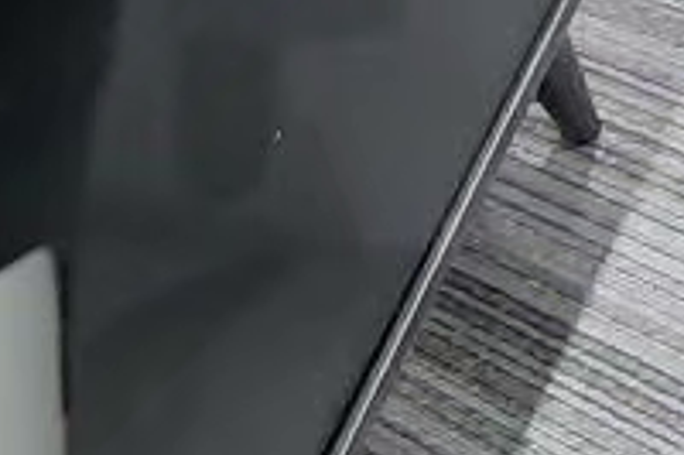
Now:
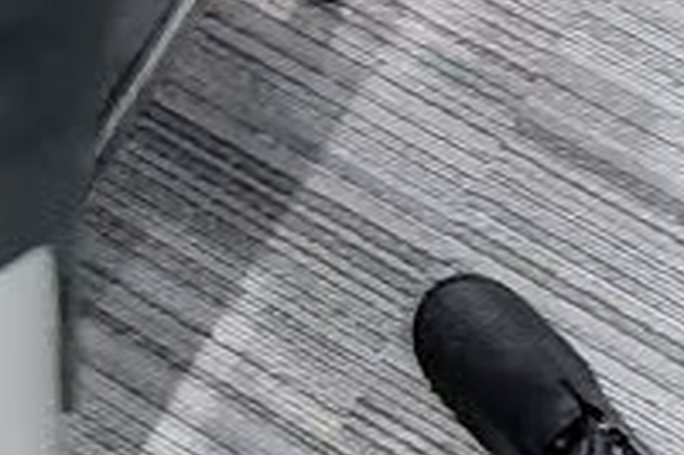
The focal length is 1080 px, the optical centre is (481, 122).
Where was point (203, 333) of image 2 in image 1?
out of view
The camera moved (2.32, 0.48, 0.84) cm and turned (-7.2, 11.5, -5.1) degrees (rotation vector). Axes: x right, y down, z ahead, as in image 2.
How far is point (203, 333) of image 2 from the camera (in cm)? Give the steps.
Same point in image 1: out of view, so can't triangulate
Estimated depth ≈ 60.5 cm
